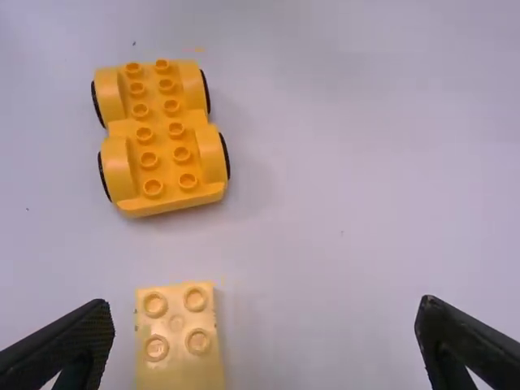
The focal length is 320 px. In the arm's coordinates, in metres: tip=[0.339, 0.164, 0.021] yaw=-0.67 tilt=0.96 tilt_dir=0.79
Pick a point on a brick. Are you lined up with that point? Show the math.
Brick: pixel (177, 340)
Spot straight below the gripper: (245, 336)
Gap right in the image: about -0.029 m
Gap up in the image: about -0.004 m
Image right, in the arm's axes = (cos(yaw), sin(yaw)) = (cos(-0.67), sin(-0.67)) = (0.784, -0.621)
Image up, in the arm's axes = (-sin(yaw), cos(yaw)) = (0.621, 0.784)
Move = gap right * image right + gap up * image up = -0.029 * (0.784, -0.621) + (-0.004) * (0.621, 0.784) = (-0.025, 0.015) m
Goal = tip + move = (0.339, 0.164) + (-0.025, 0.015) = (0.314, 0.179) m
Distance to move = sqrt((-0.025)^2 + 0.015^2) = 0.029 m
Lined up (within 0.02 m)? 0.029 >= 0.02, so no
